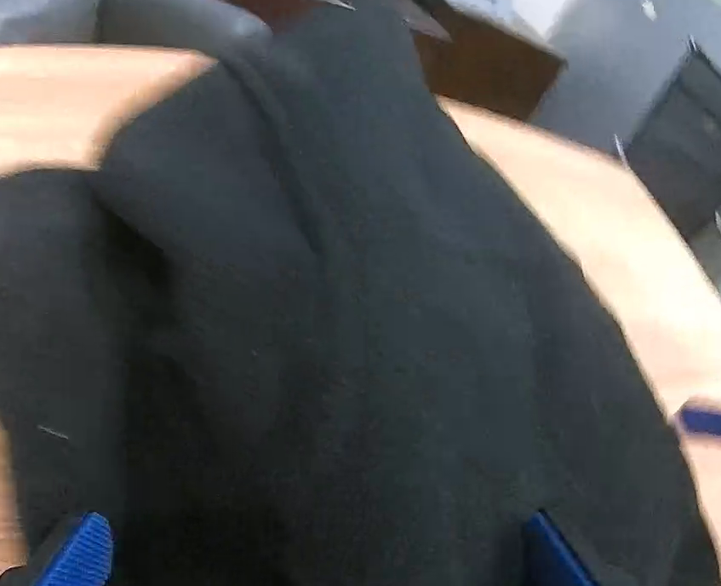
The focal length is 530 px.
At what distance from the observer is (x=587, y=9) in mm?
1773

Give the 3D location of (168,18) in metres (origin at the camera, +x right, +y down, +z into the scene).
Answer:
(-0.336, -0.518, 0.820)

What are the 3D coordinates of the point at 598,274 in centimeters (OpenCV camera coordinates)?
(22.2, -2.2, 45.2)

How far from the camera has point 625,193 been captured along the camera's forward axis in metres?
0.640

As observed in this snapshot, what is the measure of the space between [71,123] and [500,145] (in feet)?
1.365

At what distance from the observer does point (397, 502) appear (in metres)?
0.113

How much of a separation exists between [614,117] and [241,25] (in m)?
1.501

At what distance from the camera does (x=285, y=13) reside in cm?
121.7

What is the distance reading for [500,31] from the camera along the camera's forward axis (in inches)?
57.42

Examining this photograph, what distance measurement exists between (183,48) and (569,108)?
1.594 m

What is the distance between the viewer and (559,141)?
2.101 feet

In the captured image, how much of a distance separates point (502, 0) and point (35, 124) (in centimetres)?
169.0

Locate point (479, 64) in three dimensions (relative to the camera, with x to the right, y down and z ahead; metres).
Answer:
(0.386, -0.737, 1.531)

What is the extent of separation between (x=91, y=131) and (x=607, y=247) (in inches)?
18.79

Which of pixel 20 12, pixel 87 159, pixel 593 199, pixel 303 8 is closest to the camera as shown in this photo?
pixel 87 159

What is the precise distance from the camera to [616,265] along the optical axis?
1.590ft

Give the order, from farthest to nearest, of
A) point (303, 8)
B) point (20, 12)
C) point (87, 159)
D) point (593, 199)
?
point (303, 8) → point (20, 12) → point (593, 199) → point (87, 159)

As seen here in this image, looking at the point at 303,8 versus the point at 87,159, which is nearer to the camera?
the point at 87,159

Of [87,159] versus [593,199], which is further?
[593,199]

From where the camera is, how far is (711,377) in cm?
44.9

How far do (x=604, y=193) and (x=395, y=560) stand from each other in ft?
1.976

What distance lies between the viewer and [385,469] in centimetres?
11.8
